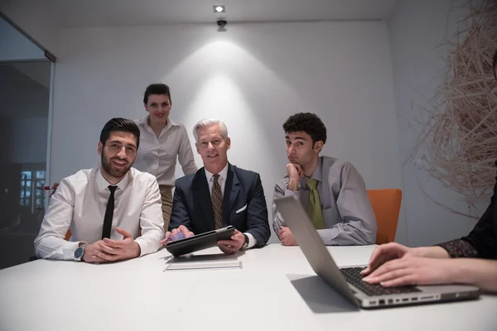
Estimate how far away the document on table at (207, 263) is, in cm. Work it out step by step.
Edge pixels: (165, 263), (241, 261)
Actual size ≈ 30.1 cm
Size in pixels = √((241 − 165)² + (263 − 261)²) = 76 px
Focal length ≈ 320 px
Distance from the camera = focal length × actual size / size in pixels = 320 × 30.1 / 76 = 126.7 cm
